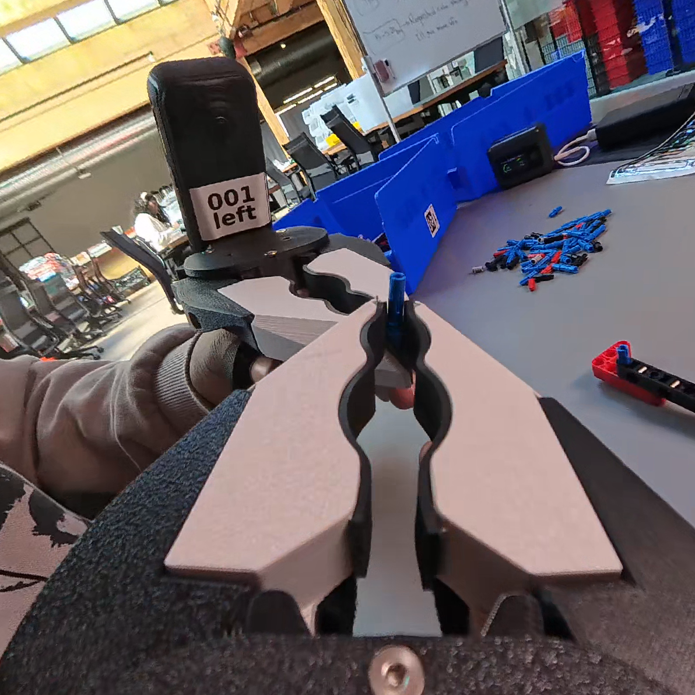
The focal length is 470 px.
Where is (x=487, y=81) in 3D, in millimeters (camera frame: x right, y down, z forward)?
(1110, -2043, 3512)

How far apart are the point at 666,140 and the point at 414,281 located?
1.033 ft

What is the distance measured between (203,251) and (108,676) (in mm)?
222

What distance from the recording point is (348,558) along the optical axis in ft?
0.237

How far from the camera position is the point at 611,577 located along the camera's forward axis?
6.0 centimetres

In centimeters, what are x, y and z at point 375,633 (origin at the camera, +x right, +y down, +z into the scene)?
(1.3, 11.1, 18.2)

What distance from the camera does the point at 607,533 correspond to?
0.211ft

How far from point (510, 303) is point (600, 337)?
9.7cm

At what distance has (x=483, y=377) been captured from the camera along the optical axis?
9.7 cm

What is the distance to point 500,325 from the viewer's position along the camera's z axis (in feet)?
1.071

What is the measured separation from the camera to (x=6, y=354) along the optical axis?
3969 millimetres

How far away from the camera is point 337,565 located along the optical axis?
71 millimetres

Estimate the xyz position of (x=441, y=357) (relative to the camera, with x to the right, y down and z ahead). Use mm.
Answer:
(22, 2, 105)

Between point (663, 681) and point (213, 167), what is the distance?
0.243 meters

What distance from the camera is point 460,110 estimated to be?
32.57 inches

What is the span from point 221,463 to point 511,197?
59.1 cm

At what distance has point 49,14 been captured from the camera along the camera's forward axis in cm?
427.1
